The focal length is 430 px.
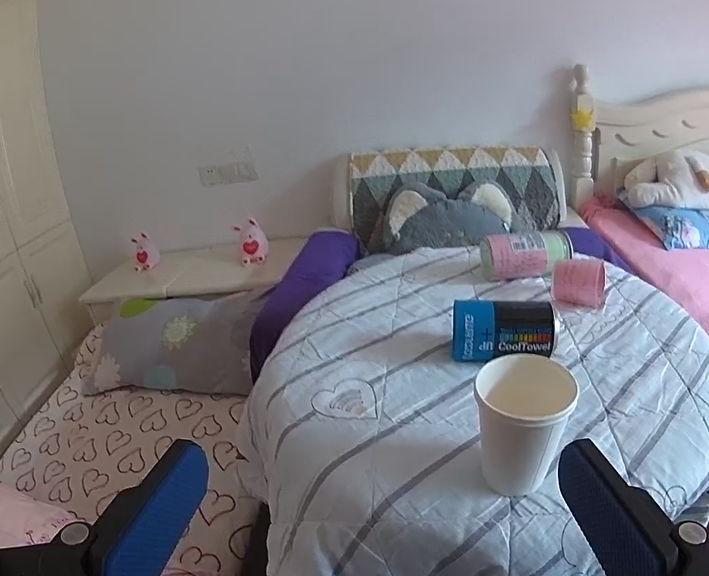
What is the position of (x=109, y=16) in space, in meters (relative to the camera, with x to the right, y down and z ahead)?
(-1.075, -1.194, 1.339)

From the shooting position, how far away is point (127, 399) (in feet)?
3.77

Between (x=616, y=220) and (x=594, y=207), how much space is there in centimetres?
11.9

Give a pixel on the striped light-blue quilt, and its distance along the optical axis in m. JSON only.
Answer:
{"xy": [390, 488], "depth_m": 0.312}

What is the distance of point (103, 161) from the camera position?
1.64 metres

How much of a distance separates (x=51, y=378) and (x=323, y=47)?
1.83 metres

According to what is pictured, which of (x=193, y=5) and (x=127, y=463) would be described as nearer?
(x=127, y=463)

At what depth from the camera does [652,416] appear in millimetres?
314

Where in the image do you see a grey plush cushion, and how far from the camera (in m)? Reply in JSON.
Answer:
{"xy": [445, 215], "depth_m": 1.178}

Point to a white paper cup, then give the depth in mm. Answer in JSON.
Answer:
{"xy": [525, 429], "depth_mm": 242}

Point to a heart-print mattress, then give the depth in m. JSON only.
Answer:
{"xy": [114, 446], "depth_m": 0.969}

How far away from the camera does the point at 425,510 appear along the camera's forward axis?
0.946 ft

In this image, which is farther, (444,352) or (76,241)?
(76,241)

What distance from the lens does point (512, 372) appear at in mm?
294

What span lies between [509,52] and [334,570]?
1.50 m

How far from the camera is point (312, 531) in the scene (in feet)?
1.08

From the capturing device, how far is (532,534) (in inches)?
9.94

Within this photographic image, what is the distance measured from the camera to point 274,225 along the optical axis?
1648 mm

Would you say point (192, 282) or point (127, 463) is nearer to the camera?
point (127, 463)

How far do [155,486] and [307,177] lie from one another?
1541 mm

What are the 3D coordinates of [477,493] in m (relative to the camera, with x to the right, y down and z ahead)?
(0.094, 0.157, 0.290)
